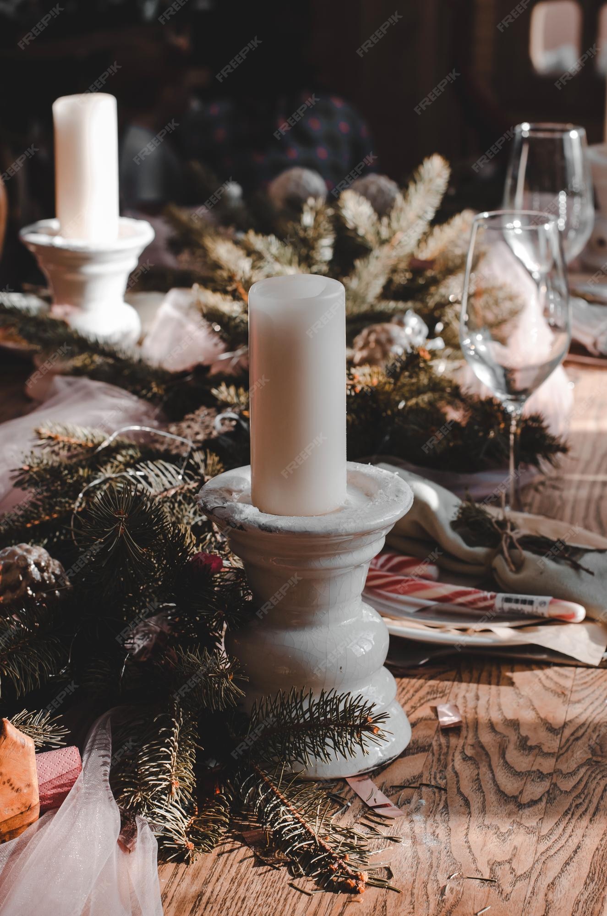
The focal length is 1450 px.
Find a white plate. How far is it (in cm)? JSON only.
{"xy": [438, 634], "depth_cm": 99.9}
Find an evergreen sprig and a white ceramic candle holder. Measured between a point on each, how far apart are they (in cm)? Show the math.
Evergreen sprig: pixel (310, 831), depth ≈ 82.3 cm
White ceramic candle holder: pixel (314, 600), depth ≈ 87.1 cm
Offset in the image plane ≈ 12.7 cm
Depth offset = 87.1 - 82.3 = 4.8 cm
Distance = √(offset in the image plane² + depth offset²) = √(12.7² + 4.8²) = 13.6 cm
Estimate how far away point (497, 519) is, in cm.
108.5
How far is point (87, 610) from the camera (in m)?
0.907
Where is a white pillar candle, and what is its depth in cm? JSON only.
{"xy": [298, 395], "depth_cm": 83.0}
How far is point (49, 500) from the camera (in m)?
1.051
